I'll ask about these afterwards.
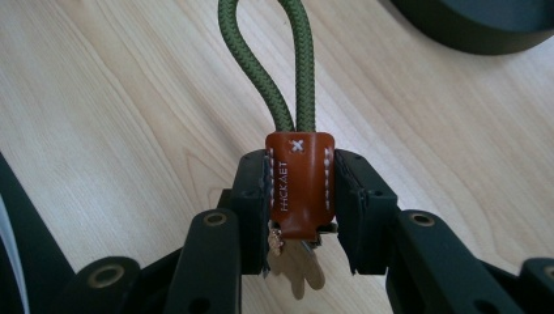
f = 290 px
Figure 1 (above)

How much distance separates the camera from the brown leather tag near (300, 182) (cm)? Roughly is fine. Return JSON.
{"result_cm": 9}
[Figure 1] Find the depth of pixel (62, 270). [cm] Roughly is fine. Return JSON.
{"result_cm": 18}
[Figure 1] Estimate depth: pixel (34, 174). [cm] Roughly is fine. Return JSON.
{"result_cm": 19}
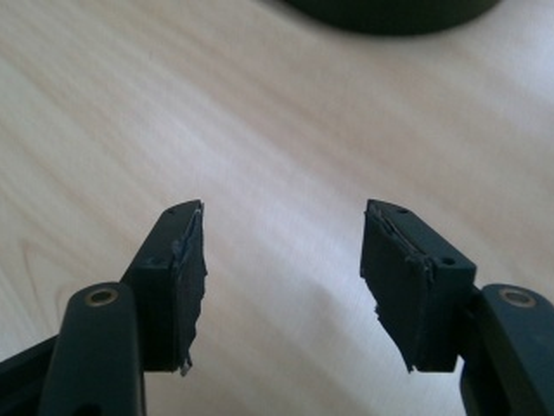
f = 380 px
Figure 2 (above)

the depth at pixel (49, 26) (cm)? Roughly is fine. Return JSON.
{"result_cm": 21}
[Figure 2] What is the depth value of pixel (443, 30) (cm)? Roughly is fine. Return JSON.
{"result_cm": 20}
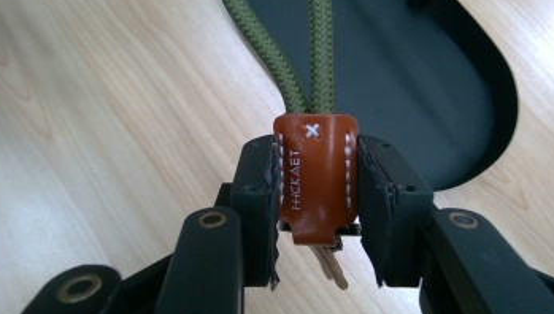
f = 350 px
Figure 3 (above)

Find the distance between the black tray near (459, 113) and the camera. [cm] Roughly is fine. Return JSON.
{"result_cm": 29}
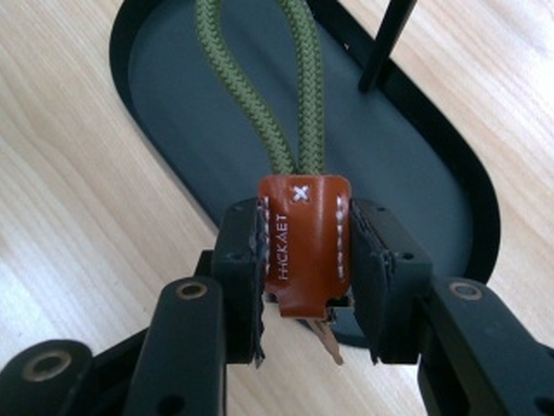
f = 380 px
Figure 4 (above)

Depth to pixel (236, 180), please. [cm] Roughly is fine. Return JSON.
{"result_cm": 26}
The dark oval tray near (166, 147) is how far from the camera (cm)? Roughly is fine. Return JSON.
{"result_cm": 26}
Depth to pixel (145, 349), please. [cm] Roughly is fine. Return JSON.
{"result_cm": 6}
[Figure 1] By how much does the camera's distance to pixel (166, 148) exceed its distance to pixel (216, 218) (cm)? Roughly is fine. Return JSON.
{"result_cm": 12}
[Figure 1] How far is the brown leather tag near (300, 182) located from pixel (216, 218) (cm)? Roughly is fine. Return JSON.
{"result_cm": 3}
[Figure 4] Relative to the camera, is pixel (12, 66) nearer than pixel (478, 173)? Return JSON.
{"result": false}
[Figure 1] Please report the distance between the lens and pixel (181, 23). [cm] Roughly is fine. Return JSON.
{"result_cm": 20}
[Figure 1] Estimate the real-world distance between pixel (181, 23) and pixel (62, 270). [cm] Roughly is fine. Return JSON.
{"result_cm": 18}
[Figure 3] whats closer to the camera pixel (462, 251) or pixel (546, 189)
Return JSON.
{"result": "pixel (462, 251)"}
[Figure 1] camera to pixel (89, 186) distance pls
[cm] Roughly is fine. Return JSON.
{"result_cm": 19}
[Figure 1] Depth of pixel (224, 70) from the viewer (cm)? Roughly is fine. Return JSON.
{"result_cm": 20}
